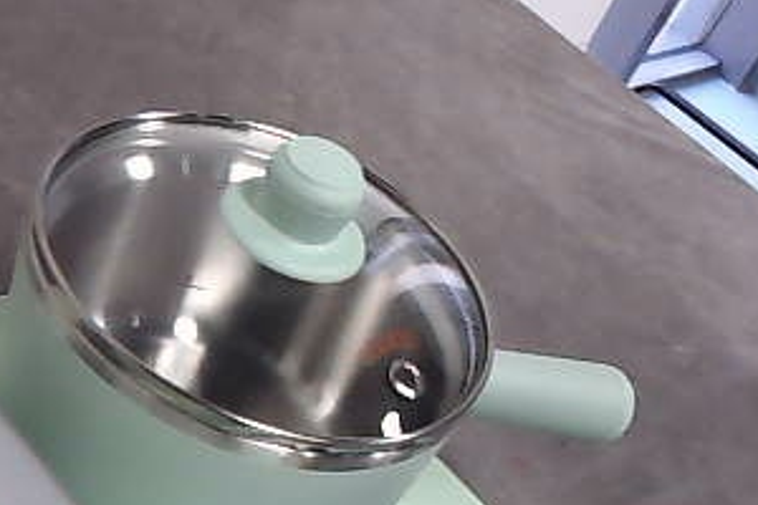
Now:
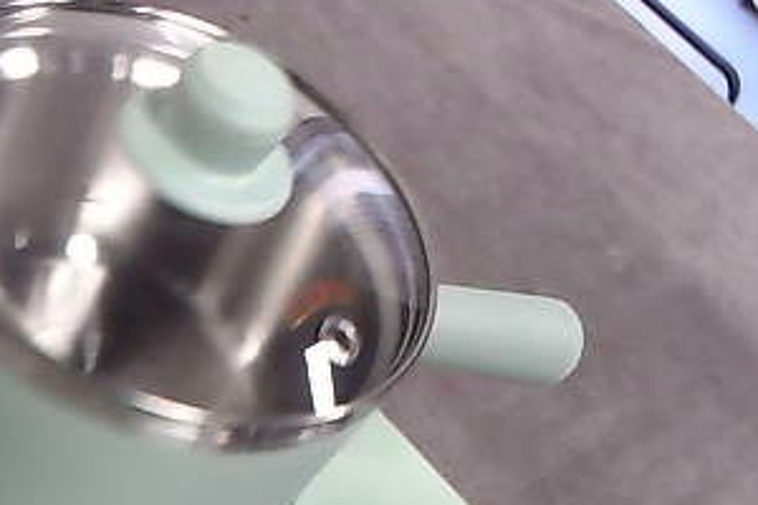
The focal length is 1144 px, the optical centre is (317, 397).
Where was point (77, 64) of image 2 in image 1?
[185, 169]
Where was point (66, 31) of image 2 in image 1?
[177, 142]
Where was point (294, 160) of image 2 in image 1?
[366, 236]
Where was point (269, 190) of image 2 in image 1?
[345, 257]
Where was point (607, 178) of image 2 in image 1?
[670, 281]
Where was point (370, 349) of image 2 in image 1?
[434, 393]
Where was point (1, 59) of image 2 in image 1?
[125, 163]
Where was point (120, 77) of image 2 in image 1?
[219, 178]
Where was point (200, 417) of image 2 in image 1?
[290, 436]
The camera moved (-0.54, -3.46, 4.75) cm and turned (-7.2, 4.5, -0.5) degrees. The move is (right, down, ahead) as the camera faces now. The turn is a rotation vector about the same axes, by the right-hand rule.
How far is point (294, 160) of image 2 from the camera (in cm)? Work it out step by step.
In image 1: (366, 236)
Lens distortion: small
Corrected for the turn = (366, 236) rotated by (7.2, -4.5, 0.5) degrees = (278, 86)
Parallax in y = 86 − 160 = -74 px
Pixels from centre = 86 − 397 = -311 px
Depth = (focal length × move down − pixels from centre × move ahead) ÷ parallax = (1144 × (-3.46) − (-311) × 4.75) ÷ (-74) = (-3958.24 − (-1477.25)) ÷ (-74) = -2480.99 ÷ (-74) = 33.5 cm
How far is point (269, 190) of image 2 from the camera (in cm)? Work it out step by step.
In image 1: (345, 257)
Lens distortion: small
Corrected for the turn = (345, 257) rotated by (7.2, -4.5, 0.5) degrees = (256, 108)
Parallax in y = 108 − 190 = -82 px
Pixels from centre = 108 − 397 = -289 px
Depth = (focal length × move down − pixels from centre × move ahead) ÷ parallax = (1144 × (-3.46) − (-289) × 4.75) ÷ (-82) = (-3958.24 − (-1372.75)) ÷ (-82) = -2585.49 ÷ (-82) = 31.5 cm
